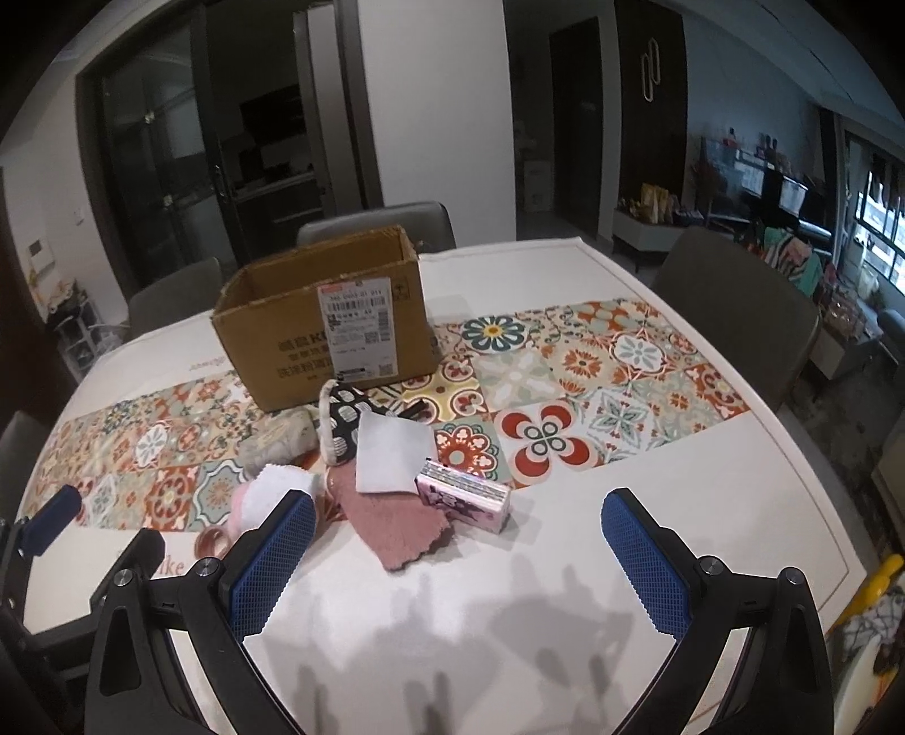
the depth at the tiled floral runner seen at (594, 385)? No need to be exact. about 39 cm
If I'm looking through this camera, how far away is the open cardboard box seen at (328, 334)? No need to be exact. about 35 cm
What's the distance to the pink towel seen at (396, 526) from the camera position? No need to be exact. about 27 cm
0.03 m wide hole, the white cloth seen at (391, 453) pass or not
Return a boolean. false
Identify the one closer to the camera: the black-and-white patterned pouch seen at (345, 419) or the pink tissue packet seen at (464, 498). the pink tissue packet
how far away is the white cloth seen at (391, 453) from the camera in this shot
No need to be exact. about 31 cm
